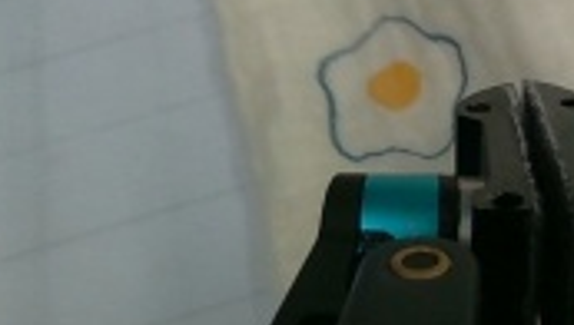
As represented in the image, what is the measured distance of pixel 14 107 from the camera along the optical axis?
15.1 centimetres

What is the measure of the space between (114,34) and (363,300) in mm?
104

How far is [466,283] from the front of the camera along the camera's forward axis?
0.210 feet

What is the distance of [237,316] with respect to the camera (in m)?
0.121

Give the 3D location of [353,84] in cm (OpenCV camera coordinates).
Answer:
(1.1, -1.2, 11.5)

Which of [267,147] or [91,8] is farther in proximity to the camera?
[91,8]

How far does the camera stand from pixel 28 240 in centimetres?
13.8

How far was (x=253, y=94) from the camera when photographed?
0.136 meters

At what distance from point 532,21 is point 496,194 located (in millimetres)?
45

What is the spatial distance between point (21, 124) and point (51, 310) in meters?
0.038

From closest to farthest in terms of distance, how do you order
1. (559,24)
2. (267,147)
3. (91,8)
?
(559,24)
(267,147)
(91,8)

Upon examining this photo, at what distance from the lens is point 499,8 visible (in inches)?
4.36

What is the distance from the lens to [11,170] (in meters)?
0.145

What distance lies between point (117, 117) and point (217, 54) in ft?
0.071

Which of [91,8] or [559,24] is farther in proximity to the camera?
[91,8]

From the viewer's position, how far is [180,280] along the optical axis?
12.7 cm

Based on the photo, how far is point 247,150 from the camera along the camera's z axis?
133 millimetres

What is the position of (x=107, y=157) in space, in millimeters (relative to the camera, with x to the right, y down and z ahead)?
(-31, -1, 141)

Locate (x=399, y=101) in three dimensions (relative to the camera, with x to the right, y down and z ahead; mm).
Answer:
(17, -9, 110)

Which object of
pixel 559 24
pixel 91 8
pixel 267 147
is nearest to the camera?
pixel 559 24

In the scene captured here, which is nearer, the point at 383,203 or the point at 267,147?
the point at 383,203
